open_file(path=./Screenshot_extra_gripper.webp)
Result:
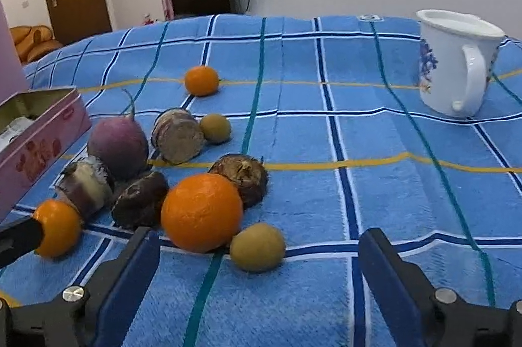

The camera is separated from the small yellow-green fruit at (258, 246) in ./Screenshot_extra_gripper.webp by 0.150 meters.
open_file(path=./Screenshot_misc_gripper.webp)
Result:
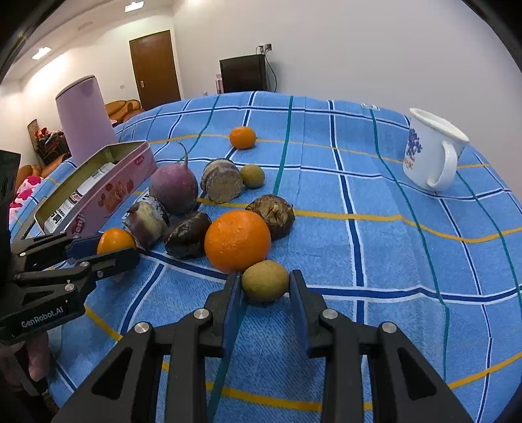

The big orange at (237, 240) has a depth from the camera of 0.122 meters.
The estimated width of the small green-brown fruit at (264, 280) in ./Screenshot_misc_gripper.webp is 0.029 meters.
